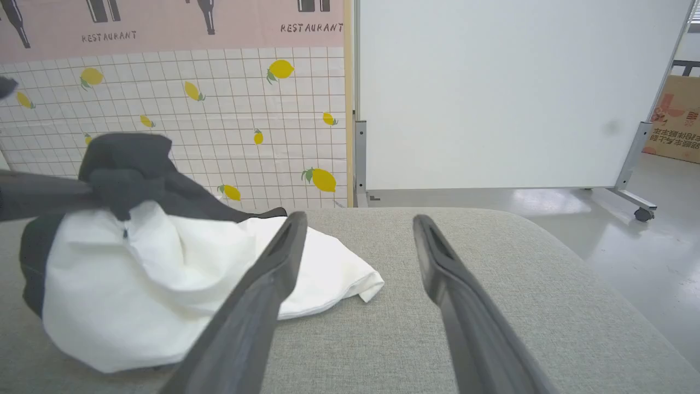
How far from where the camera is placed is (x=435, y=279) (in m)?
0.083

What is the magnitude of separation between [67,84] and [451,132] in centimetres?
131.8

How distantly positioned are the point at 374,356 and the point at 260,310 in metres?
0.182

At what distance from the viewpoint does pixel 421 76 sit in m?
0.964

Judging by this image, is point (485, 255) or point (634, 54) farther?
point (634, 54)

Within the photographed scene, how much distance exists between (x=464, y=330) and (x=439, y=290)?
17mm

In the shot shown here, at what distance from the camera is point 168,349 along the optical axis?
0.652 ft

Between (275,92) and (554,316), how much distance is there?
828 millimetres

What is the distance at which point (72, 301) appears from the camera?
0.169 metres

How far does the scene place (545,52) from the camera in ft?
3.011

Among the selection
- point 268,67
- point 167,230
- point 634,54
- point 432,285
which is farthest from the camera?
point 634,54

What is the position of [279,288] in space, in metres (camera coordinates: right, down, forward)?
(-0.021, 0.028, 0.082)

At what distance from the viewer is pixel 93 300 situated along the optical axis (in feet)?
0.575

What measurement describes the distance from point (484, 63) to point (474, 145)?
30.0 cm

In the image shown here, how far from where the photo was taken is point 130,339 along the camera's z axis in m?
0.187

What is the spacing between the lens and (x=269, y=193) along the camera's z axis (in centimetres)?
97.9

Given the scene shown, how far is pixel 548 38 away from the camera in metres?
0.896

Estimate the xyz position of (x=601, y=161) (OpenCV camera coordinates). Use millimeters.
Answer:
(1043, -139, 1086)

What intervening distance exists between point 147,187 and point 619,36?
1.390 meters

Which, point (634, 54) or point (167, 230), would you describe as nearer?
point (167, 230)

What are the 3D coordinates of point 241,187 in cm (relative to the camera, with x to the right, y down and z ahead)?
(-38.5, -2.6, 97.1)

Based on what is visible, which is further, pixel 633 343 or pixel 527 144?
pixel 527 144

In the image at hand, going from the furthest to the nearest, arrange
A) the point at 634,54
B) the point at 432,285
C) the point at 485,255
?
the point at 634,54 > the point at 485,255 > the point at 432,285
